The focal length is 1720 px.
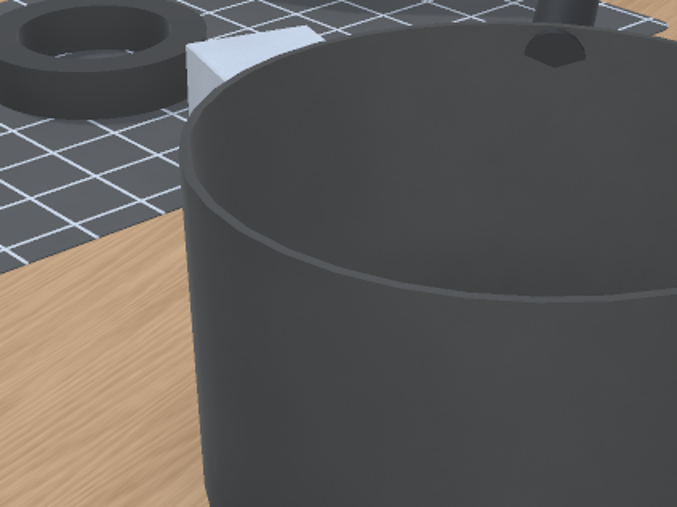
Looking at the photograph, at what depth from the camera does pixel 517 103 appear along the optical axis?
0.60 metres

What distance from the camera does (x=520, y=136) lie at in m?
0.61

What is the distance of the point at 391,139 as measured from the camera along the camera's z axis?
602 mm

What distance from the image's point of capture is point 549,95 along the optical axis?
0.60 metres

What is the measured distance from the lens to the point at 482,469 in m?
0.44

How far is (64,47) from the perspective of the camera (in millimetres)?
885

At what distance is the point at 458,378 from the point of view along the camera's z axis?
42.9cm
